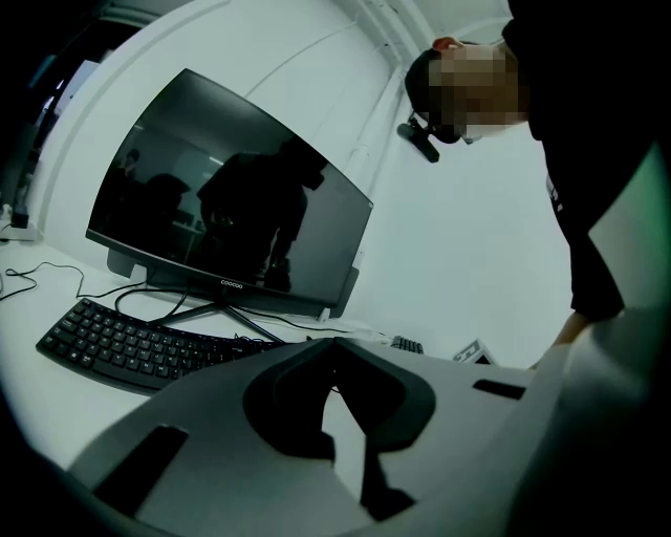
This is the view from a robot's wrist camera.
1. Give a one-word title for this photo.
Workstation
2. Where along the depth axis is point (464, 275), counting from the camera (inches)? No need to be exact.
25
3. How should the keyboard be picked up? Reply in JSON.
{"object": "keyboard", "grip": "hold it by its edges", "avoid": "pressing the keys or snagging nearby cables"}
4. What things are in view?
A monitor on a stand, a black keyboard, some cables, a white desk and a person in dark clothes are in view, along with part of the gripper.
